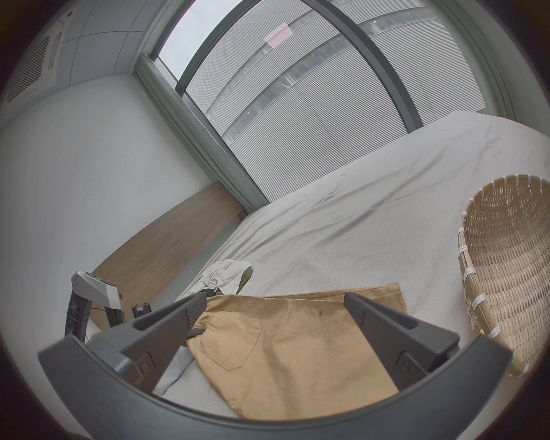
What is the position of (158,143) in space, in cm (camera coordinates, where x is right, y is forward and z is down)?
(-108.9, 107.7, -72.3)

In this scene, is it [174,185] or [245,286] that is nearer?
[245,286]

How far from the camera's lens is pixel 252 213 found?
1.425 meters

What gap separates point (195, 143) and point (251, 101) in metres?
0.637

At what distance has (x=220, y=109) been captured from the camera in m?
1.134

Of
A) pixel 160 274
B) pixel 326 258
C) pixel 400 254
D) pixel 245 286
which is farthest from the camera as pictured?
pixel 160 274

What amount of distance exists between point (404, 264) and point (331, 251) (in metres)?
0.178

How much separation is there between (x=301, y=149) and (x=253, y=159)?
0.453 meters

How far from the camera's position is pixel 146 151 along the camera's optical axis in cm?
97.2

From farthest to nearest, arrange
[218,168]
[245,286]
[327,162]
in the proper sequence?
[218,168] > [327,162] > [245,286]

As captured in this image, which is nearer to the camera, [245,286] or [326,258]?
[326,258]

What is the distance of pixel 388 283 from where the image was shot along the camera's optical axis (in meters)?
0.196

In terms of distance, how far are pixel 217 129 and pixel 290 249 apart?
1.391 metres

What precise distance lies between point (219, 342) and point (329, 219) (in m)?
0.466

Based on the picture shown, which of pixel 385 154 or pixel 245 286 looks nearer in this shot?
pixel 245 286

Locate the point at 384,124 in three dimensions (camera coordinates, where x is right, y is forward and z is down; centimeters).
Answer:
(77.1, 77.5, -67.6)

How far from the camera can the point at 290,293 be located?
13.05 inches

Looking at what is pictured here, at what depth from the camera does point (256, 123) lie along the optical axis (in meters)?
1.111

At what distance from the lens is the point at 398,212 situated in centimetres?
29.4

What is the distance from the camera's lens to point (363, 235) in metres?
0.324

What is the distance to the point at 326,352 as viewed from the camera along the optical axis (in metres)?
0.164

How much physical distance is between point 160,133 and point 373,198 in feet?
5.829

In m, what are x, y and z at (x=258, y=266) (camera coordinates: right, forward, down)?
(-0.061, 0.534, 0.169)
